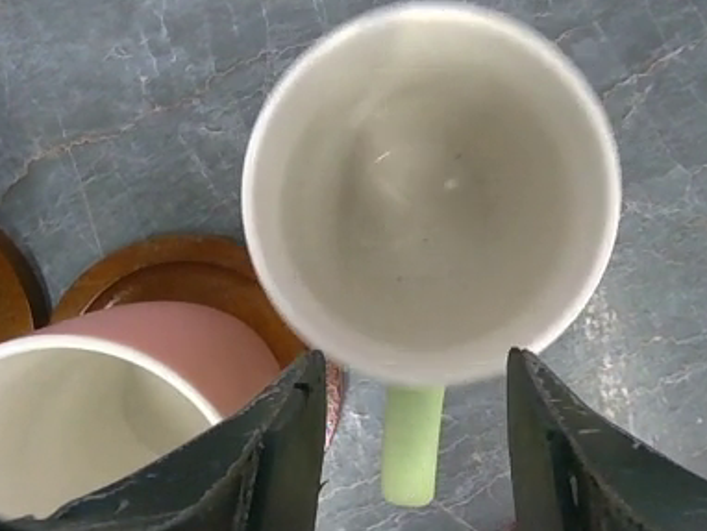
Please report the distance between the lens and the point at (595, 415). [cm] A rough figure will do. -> ~10 cm
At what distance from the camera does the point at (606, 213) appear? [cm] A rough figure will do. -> ~16 cm
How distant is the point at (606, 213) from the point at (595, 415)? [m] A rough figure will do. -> ~0.07 m
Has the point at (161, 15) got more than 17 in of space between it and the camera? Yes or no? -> no
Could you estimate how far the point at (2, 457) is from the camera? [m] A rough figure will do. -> ~0.20 m
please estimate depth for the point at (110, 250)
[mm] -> ~276 mm
